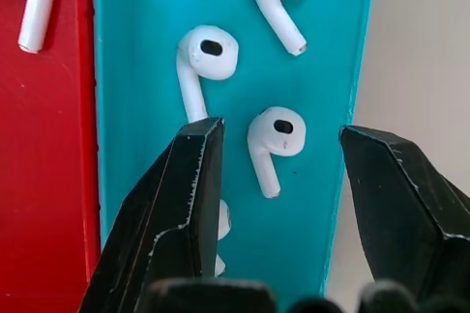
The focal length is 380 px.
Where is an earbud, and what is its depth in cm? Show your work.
Pixel: (272, 134)
Endpoints: (256, 173), (290, 109)
Apparent span = sqrt((290 - 256)^2 + (173 - 109)^2) = 72 px
Actual span ≈ 2.4 cm
Depth = focal length * actual span / apparent span = 380 * 2.4 / 72 = 12.7 cm
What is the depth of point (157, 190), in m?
0.068
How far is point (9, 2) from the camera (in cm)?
11.0
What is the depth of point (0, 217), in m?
0.127
